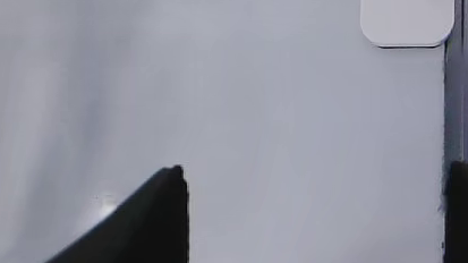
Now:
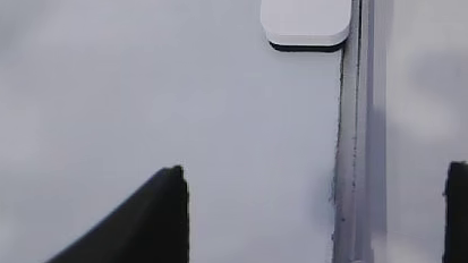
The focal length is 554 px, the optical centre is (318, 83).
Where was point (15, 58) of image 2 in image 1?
[143, 64]
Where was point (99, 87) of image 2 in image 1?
[220, 94]
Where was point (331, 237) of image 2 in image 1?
[441, 245]
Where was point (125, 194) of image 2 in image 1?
[260, 200]
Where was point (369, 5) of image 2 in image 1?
out of view
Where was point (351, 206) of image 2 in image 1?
hidden
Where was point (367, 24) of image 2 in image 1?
out of view
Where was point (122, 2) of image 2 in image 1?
out of view
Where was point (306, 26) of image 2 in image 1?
[408, 35]
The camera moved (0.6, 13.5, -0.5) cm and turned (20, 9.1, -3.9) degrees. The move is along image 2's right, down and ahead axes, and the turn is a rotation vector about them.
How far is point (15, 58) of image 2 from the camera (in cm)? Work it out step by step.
Same point in image 1: (143, 64)
Lens distortion: small
Corrected for the turn = (143, 64) rotated by (-20, -9.1, 3.9) degrees = (23, 252)
Parallax in y = 252 − 58 = 194 px
Pixels from centre = 252 − 83 = 169 px
Depth = (focal length × move down − pixels from centre × move ahead) / parallax = (554 × 13.5 − 169 × (-0.5)) / 194 = (7479 − (-84.5)) / 194 = 7563.5 / 194 = 39.0 cm
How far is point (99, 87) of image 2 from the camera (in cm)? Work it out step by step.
Same point in image 1: (220, 94)
Lens distortion: small
Corrected for the turn = (220, 94) rotated by (-20, -9.1, 3.9) degrees = (107, 292)
Parallax in y = 292 − 87 = 205 px
Pixels from centre = 292 − 83 = 209 px
Depth = (focal length × move down − pixels from centre × move ahead) / parallax = (554 × 13.5 − 209 × (-0.5)) / 205 = (7479 − (-104.5)) / 205 = 7583.5 / 205 = 37.0 cm
